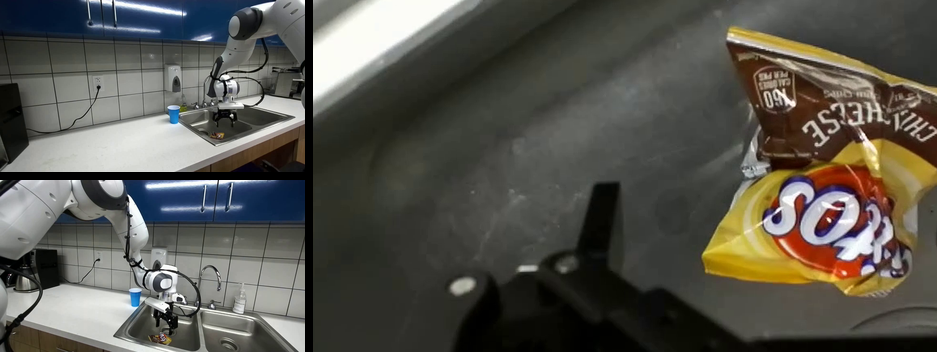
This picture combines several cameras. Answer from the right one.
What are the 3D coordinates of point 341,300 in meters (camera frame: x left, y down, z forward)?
(0.118, 0.051, 0.261)

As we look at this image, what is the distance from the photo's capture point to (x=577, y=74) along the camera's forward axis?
0.285 m

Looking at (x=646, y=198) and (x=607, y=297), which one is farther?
(x=646, y=198)

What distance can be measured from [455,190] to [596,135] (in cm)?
7.7

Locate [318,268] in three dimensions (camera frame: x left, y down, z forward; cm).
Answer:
(12.2, 3.7, 25.1)

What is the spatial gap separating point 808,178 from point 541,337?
0.545ft

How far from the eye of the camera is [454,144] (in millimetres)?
300

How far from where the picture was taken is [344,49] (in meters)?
0.165

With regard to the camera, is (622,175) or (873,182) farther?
(622,175)

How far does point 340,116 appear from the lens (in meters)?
0.191

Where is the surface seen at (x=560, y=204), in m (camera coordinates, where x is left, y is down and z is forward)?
(0.033, 0.014, 0.309)

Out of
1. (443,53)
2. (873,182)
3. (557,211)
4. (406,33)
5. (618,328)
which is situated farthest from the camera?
(557,211)

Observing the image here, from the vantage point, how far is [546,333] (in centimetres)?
11.2

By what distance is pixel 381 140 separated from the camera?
0.941 ft

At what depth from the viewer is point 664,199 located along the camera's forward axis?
30.3cm

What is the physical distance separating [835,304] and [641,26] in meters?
0.181

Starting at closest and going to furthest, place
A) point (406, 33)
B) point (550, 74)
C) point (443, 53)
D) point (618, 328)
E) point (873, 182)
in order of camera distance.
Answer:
point (618, 328), point (406, 33), point (443, 53), point (873, 182), point (550, 74)

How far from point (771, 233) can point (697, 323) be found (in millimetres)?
165

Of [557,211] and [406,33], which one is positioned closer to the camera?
[406,33]

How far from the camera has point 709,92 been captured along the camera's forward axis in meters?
0.282

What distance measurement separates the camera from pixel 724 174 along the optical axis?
29.6 cm

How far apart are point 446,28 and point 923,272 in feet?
0.872

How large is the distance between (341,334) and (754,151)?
0.623 ft
